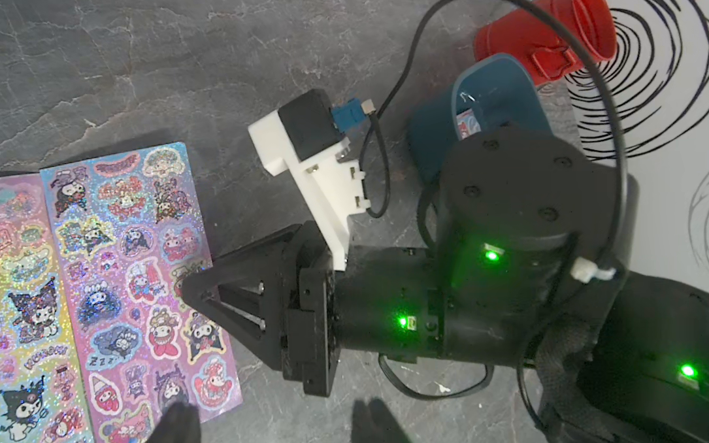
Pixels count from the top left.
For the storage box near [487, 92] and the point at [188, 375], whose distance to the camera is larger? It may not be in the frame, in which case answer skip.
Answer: the storage box near [487, 92]
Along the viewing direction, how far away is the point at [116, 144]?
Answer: about 0.265m
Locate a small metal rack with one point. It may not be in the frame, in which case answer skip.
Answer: skip
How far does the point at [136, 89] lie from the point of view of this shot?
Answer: about 0.277m
